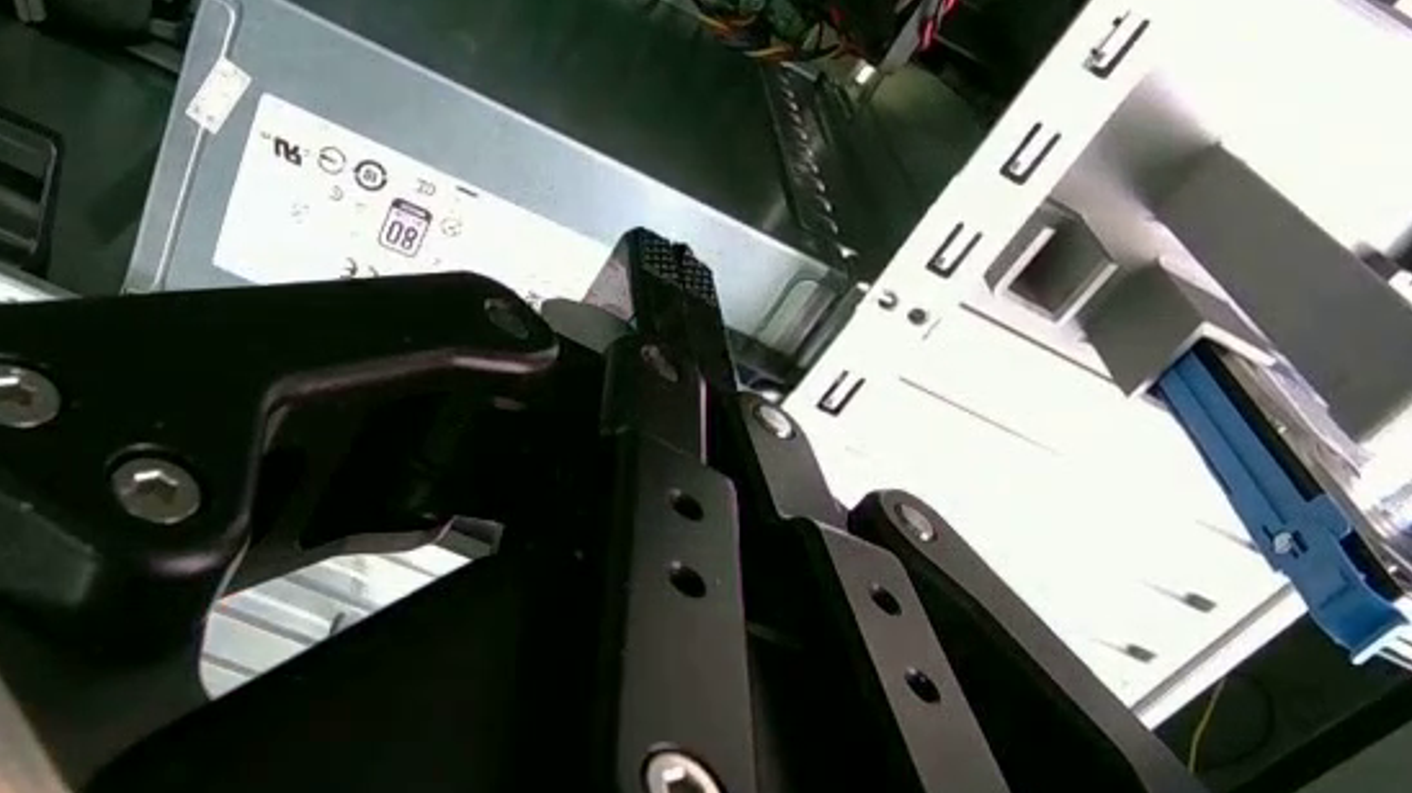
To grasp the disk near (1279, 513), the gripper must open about 0.021 m.
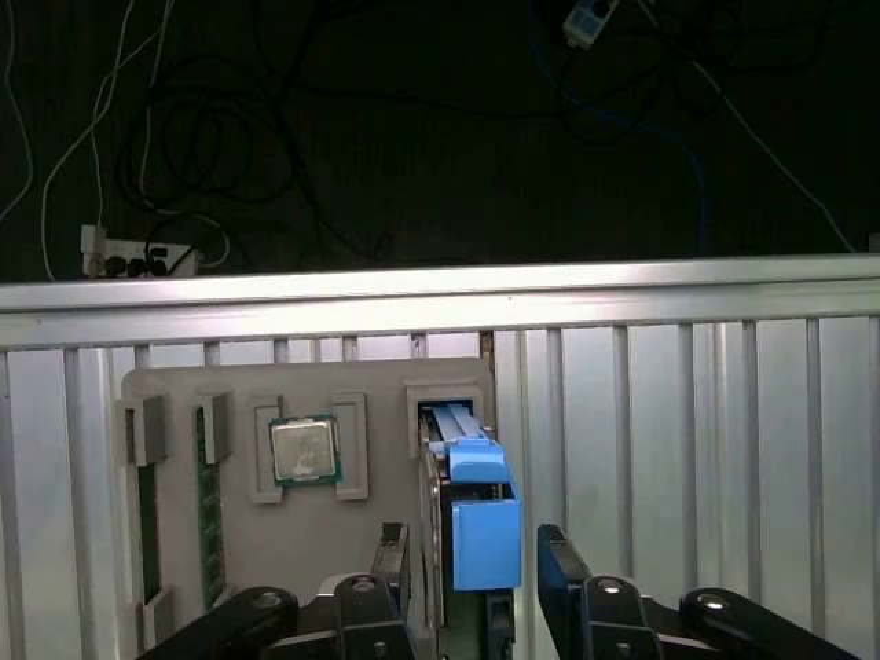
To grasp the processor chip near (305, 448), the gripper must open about 0.035 m.
